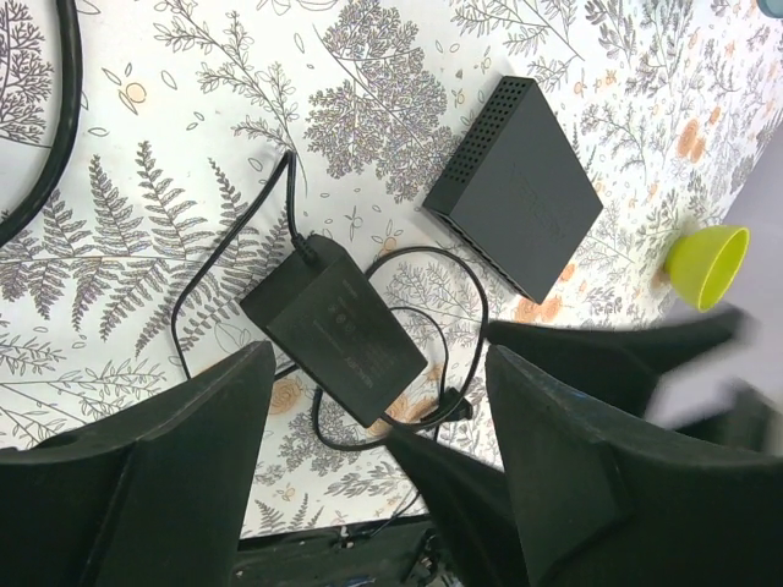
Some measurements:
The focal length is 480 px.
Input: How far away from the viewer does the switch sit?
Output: That's 31.7 cm.
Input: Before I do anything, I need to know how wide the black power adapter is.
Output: The black power adapter: about 5.6 cm.
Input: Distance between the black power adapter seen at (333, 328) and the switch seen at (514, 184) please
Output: I get 15.9 cm.
